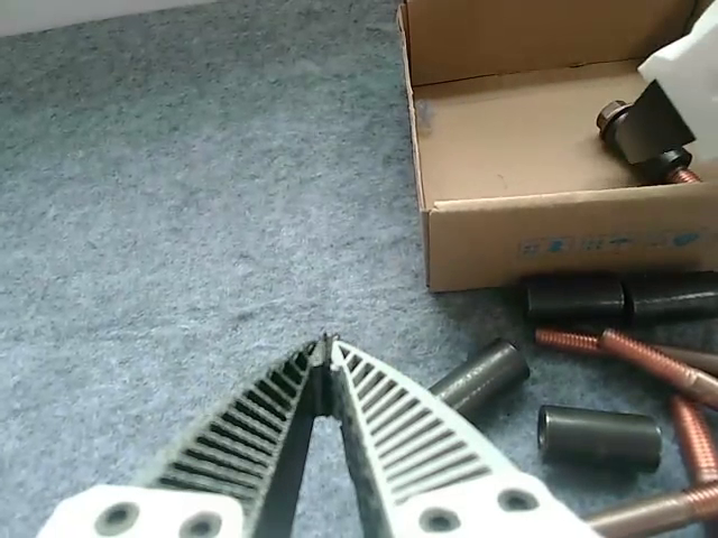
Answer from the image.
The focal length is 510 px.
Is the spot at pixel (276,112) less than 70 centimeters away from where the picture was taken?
yes
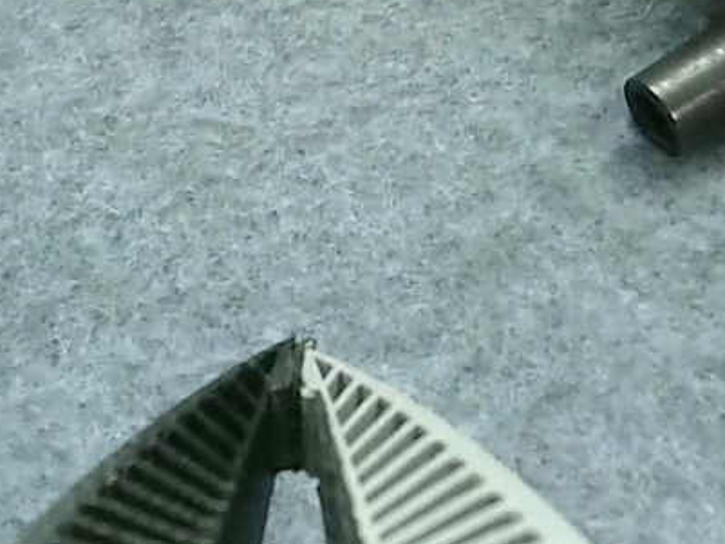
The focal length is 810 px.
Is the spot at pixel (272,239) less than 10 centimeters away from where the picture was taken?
no
